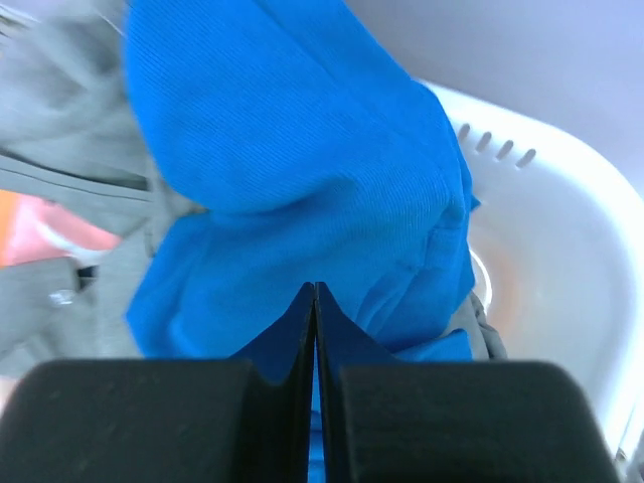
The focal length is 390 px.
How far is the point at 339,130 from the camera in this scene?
5.80 inches

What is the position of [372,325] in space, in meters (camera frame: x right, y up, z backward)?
(0.029, -0.044, -0.202)

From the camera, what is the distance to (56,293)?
0.224m

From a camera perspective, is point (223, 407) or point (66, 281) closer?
point (223, 407)

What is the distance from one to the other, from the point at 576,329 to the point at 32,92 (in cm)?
30.1

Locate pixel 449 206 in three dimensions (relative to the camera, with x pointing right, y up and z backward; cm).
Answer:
(5.8, 1.5, -17.1)

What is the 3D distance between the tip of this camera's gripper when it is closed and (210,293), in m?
0.045

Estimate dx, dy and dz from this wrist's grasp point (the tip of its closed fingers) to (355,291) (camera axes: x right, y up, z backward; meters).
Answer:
(0.018, -0.003, -0.029)

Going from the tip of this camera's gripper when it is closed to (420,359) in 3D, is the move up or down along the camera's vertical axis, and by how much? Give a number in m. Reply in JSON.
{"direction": "down", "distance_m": 0.040}

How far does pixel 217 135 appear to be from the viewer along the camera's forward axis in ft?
0.467

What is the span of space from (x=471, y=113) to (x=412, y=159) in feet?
0.206

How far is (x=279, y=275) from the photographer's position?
6.42 inches

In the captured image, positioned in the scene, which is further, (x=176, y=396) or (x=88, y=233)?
(x=88, y=233)

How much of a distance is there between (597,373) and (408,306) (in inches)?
4.17

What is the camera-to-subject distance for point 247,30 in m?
0.133

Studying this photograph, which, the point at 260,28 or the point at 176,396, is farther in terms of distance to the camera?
the point at 260,28

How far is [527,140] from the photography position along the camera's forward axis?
0.635 ft

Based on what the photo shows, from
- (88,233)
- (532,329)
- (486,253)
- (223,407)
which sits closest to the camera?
(223,407)

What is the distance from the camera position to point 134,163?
0.179 metres

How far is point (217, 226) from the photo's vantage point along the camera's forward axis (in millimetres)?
171

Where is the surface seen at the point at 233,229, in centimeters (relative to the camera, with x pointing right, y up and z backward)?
(-3.6, 0.4, -16.6)

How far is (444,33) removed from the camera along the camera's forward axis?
0.257 meters

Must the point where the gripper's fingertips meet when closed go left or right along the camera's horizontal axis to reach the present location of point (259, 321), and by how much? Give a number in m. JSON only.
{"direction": "left", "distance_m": 0.024}

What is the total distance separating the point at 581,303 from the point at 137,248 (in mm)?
258

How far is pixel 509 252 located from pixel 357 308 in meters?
0.169

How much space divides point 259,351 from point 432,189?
4.10 inches

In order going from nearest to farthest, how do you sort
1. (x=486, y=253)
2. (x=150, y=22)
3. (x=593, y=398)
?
1. (x=150, y=22)
2. (x=593, y=398)
3. (x=486, y=253)
